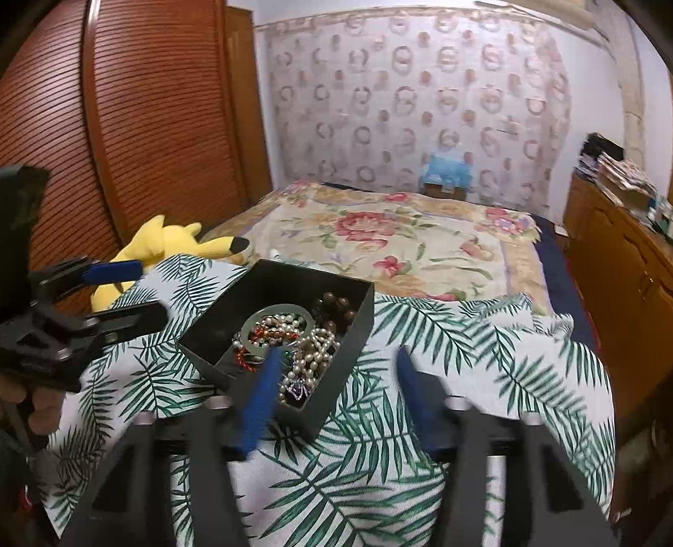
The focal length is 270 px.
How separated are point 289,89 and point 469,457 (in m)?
2.36

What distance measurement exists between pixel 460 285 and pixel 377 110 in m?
1.54

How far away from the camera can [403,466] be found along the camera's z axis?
147mm

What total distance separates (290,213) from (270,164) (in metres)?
1.33

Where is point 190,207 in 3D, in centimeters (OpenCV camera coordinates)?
(-65.0, -29.9, 102.9)

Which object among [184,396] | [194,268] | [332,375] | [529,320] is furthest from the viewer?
[529,320]

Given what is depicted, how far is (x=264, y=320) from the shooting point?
25.6 cm

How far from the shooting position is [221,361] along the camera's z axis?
23.4cm

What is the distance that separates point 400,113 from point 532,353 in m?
1.90

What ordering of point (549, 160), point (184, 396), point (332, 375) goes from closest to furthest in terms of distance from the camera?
1. point (332, 375)
2. point (184, 396)
3. point (549, 160)

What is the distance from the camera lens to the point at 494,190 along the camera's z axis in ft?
5.27

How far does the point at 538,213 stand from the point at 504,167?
0.43 metres

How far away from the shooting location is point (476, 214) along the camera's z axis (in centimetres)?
109.6

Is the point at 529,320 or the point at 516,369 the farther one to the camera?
the point at 529,320

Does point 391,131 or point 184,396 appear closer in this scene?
point 184,396

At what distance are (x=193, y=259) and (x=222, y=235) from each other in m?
0.62

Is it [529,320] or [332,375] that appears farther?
[529,320]

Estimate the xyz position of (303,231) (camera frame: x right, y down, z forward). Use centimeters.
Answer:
(-13.5, -17.2, 107.6)

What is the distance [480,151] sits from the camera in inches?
60.29

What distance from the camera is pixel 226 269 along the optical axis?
14.51 inches

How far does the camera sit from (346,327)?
9.56 inches

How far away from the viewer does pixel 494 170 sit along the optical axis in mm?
1543

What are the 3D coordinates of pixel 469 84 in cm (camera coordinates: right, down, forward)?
(89.5, -129.6, 128.9)
